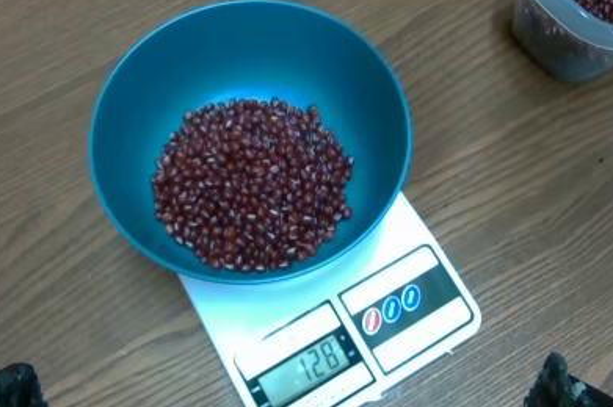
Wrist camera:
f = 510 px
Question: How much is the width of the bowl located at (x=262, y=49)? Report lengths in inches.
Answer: 6.6 in

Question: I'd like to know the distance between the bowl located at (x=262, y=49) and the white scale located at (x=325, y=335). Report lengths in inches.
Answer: 7.2 in

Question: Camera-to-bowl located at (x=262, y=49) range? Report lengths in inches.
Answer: 12.6 in

